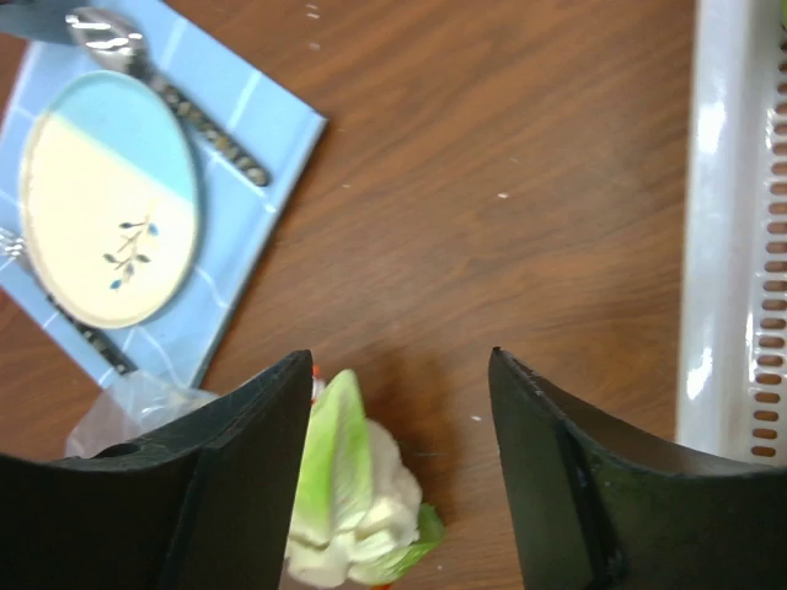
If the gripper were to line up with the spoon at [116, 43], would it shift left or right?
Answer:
left
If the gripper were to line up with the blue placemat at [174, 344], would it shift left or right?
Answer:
left
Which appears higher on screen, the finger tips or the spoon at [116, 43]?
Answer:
the spoon at [116, 43]
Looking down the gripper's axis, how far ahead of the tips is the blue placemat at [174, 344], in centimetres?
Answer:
14.3 cm
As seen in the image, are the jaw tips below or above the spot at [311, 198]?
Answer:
below
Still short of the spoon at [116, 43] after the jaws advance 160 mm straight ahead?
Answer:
yes
